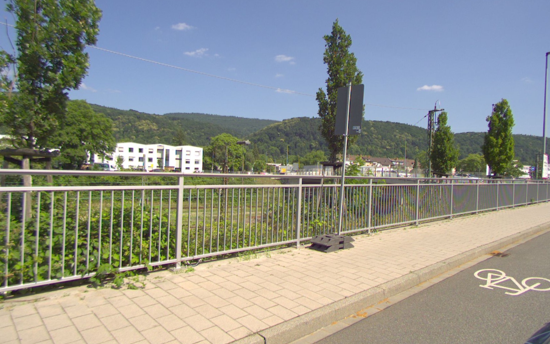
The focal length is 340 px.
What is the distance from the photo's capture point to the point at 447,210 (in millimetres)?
11119

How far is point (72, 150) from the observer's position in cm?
6835

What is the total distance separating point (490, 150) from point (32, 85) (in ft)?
69.1

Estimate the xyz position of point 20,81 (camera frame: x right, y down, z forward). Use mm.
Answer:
(-3447, -1182, 4480)

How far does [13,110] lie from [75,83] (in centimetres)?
98

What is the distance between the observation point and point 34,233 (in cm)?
457

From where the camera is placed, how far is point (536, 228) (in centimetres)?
972

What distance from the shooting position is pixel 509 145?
18378 millimetres

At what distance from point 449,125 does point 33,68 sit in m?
14.0

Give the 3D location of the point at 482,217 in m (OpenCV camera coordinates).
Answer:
(6.93, 1.47, 11.56)

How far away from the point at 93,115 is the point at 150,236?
45.9 m

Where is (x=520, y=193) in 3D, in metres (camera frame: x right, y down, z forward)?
(11.84, 1.00, 16.80)

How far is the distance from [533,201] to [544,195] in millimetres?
2373

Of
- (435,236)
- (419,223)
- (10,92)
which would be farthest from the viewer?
(419,223)

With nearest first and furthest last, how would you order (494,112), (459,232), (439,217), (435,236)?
1. (435,236)
2. (459,232)
3. (439,217)
4. (494,112)

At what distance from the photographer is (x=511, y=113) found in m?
18.3

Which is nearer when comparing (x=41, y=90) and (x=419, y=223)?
(x=41, y=90)

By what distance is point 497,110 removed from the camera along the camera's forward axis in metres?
19.2

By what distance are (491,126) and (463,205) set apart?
1002 centimetres

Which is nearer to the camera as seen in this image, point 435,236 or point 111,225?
point 111,225

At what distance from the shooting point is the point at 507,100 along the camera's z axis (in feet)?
61.6

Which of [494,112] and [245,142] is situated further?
[245,142]

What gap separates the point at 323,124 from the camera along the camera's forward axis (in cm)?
944
